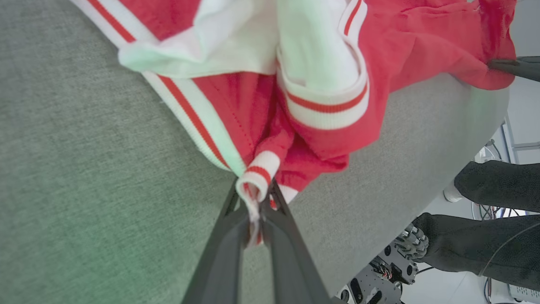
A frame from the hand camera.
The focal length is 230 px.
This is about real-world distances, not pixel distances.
1. Give an estimate of the distance between pixel (451, 8) and pixel (412, 49). Reply in plain English.
Close to 131 millimeters.
2. Which one is farther, camera-wise: pixel (413, 37) or pixel (451, 8)? Reply in plain English.
Farther: pixel (451, 8)
3. What is the true 3D distance from pixel (387, 136) to pixel (51, 74)? Reply in plain English.
Looks like 236 millimeters.
4. Looking at this photo, what's the depth of pixel (423, 144)? Reply in plain English.
It's 239 millimeters away.
5. What's the depth of pixel (412, 49) in this frame? Reply in plain English.
206 millimeters, roughly.
6. Can you see whether pixel (444, 79) or pixel (387, 136) is farther from the camera? Reply in plain English.
pixel (444, 79)
7. Say whether pixel (51, 74) is located less than 200 millimeters from the camera that shot this.
Yep
